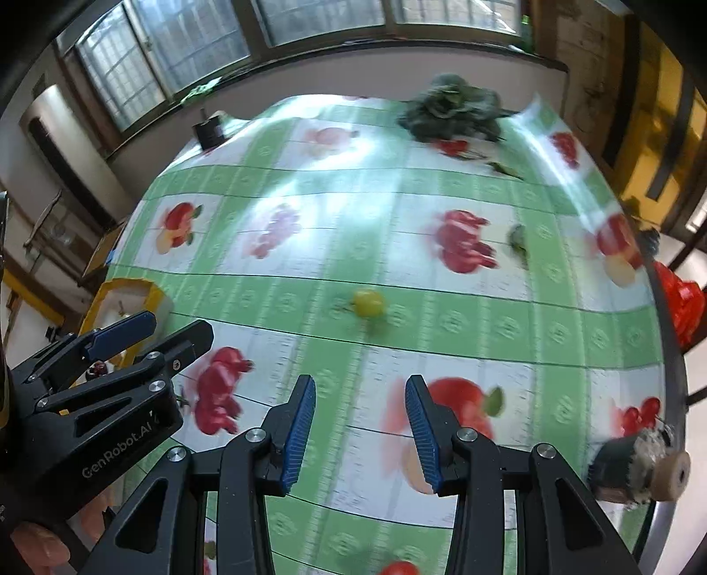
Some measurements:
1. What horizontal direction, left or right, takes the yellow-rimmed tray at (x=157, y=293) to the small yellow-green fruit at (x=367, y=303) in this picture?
right
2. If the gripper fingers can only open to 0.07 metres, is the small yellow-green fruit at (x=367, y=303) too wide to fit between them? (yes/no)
no
